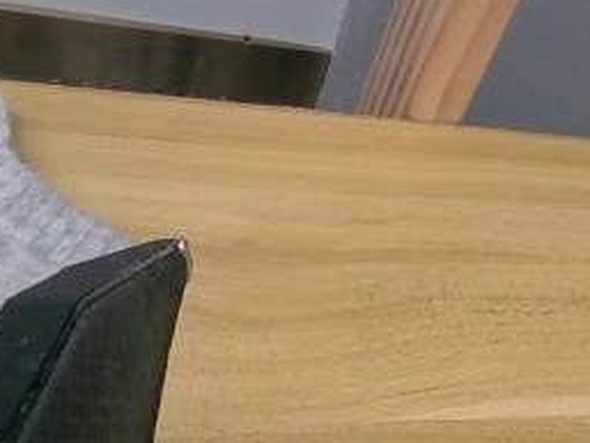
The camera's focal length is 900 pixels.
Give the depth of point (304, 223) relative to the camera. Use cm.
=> 23.5
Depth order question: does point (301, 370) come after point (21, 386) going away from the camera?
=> Yes
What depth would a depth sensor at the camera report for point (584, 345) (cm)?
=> 22.0
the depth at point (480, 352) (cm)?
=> 21.4
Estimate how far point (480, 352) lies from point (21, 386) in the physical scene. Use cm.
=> 15.7
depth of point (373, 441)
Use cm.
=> 19.4
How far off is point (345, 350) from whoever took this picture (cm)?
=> 20.9
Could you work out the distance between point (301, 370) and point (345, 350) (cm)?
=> 1.2
